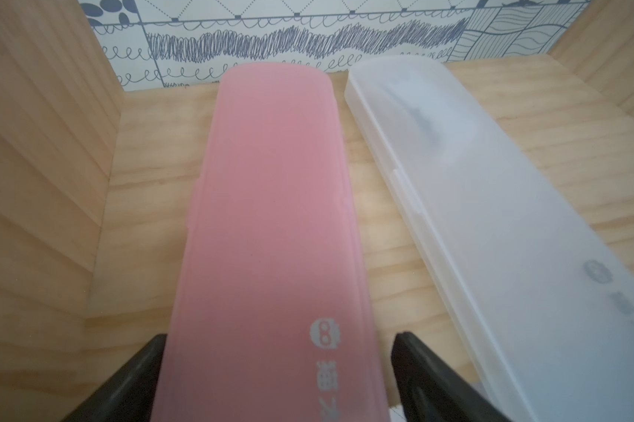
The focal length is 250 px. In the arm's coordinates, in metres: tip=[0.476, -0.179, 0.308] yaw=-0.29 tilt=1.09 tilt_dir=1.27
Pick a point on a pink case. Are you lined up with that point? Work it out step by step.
Pink case: pixel (271, 266)
Spot straight below the gripper: (283, 347)
Offset right in the image: about -0.005 m
Offset up in the image: about 0.024 m
Image right, in the arm's axes = (cos(yaw), sin(yaw)) = (cos(-0.29), sin(-0.29)) = (0.958, -0.286)
Image up, in the arm's axes = (-sin(yaw), cos(yaw)) = (0.286, 0.958)
Move = offset right * image right + offset up * image up = -0.005 * (0.958, -0.286) + 0.024 * (0.286, 0.958) = (0.002, 0.024) m
Target = tip + move = (0.476, -0.179) + (0.002, 0.024) = (0.478, -0.155) m
Length of the move = sqrt(0.002^2 + 0.024^2) = 0.024 m
Lined up (within 0.02 m)? 0.024 >= 0.02, so no
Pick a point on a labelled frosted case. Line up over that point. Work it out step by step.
Labelled frosted case: pixel (544, 299)
Spot straight below the gripper: (283, 347)
Offset right in the image: about 0.100 m
Offset up in the image: about 0.013 m
Image right, in the arm's axes = (cos(yaw), sin(yaw)) = (cos(-0.29), sin(-0.29)) = (0.958, -0.286)
Image up, in the arm's axes = (-sin(yaw), cos(yaw)) = (0.286, 0.958)
Move = offset right * image right + offset up * image up = 0.100 * (0.958, -0.286) + 0.013 * (0.286, 0.958) = (0.100, -0.016) m
Target = tip + move = (0.476, -0.179) + (0.100, -0.016) = (0.576, -0.195) m
Length of the move = sqrt(0.100^2 + (-0.016)^2) = 0.101 m
Lined up before moving (within 0.02 m)? 0.101 >= 0.02, so no
